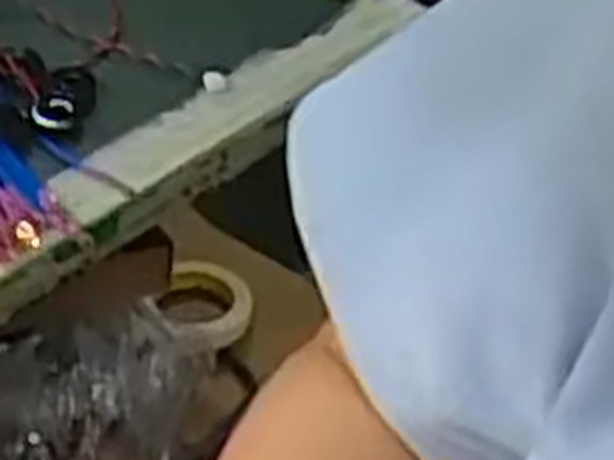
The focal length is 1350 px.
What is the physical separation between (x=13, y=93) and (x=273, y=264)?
0.432 m

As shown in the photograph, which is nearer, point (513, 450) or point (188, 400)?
point (513, 450)

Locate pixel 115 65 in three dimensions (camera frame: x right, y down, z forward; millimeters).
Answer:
(-143, -123, 993)

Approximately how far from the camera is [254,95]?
39.06 inches

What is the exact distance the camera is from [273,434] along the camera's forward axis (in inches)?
13.92

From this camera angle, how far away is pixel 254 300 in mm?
1300

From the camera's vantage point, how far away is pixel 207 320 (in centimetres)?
131.1

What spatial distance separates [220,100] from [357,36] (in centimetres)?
13.7

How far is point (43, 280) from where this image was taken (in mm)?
859

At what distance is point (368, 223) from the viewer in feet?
1.014

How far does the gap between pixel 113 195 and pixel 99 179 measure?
0.047ft

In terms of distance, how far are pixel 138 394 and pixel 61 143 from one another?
34.7 centimetres

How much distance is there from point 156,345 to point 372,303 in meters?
0.931

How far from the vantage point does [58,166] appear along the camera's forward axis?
920 mm

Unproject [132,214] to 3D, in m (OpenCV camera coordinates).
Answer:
(-0.117, -0.010, 0.896)

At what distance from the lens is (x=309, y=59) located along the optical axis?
1.038 m

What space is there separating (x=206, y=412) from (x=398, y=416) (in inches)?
35.94

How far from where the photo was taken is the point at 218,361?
4.161ft

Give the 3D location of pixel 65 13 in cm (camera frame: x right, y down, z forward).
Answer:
(-19.1, -17.2, 104.9)
